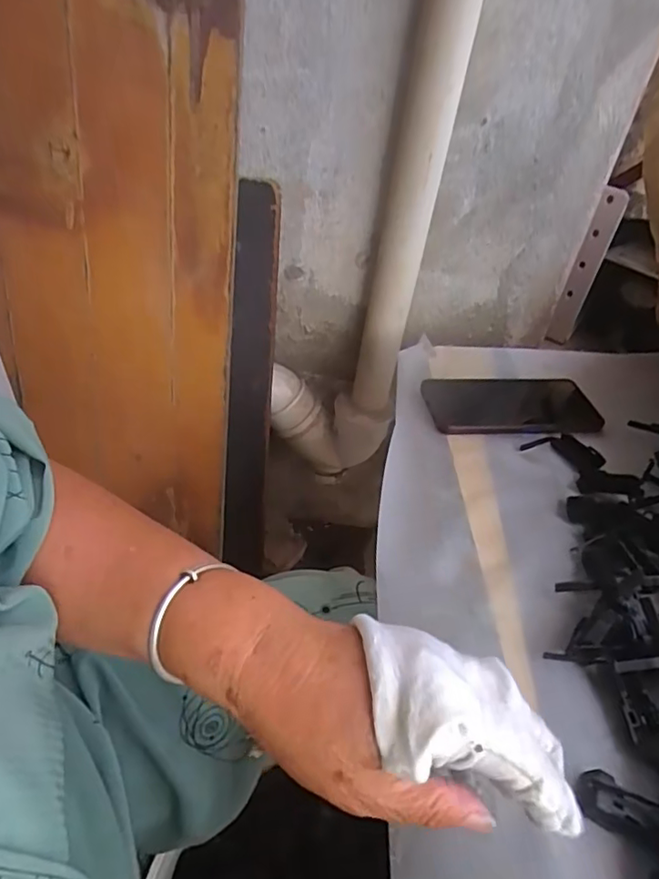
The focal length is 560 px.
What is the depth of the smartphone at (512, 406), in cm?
55.1
